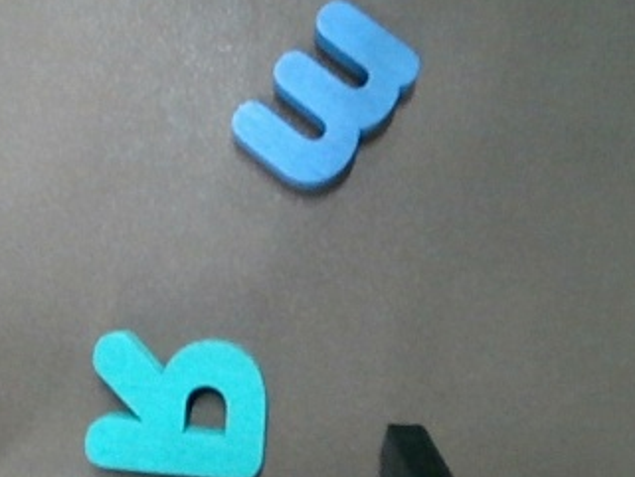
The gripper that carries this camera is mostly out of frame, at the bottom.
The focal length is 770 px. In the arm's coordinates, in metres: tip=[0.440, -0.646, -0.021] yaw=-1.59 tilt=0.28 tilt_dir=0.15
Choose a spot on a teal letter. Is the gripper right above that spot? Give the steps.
Teal letter: at (151, 438)
Where the gripper would land: (159, 460)
Gap right in the picture ~ 0.001 m
Gap up in the picture ~ 0.008 m
Picture right, in the arm's axes = (cos(yaw), sin(yaw)) = (cos(-1.59), sin(-1.59)) = (-0.019, -1.000)
Picture up, in the arm's axes = (-sin(yaw), cos(yaw)) = (1.000, -0.019)
Move = gap right * picture right + gap up * picture up = 0.001 * (-0.019, -1.000) + 0.008 * (1.000, -0.019) = (0.008, -0.001) m
Goal = tip + move = (0.440, -0.646) + (0.008, -0.001) = (0.448, -0.647) m
Length of the move = sqrt(0.008**2 + (-0.001)**2) = 0.008 m
Lined up (within 0.02 m)? 0.008 < 0.02, so yes
